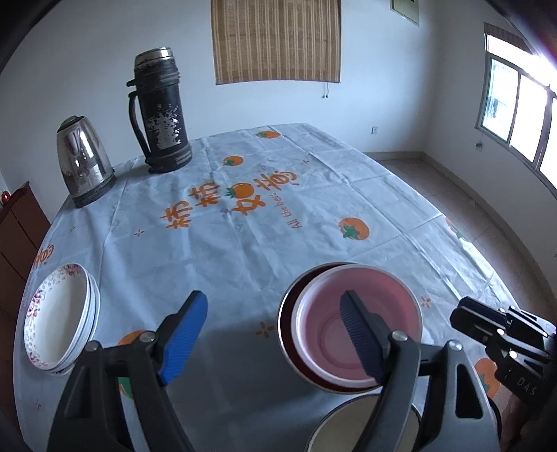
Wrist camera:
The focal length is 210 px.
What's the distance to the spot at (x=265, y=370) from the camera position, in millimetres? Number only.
186
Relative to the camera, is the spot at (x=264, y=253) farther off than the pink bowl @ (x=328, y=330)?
yes
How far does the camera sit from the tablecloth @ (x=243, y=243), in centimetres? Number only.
31.1
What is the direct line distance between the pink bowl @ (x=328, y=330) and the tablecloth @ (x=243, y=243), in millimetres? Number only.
174
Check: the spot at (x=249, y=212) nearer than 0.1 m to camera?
no
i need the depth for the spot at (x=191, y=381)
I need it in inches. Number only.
6.8
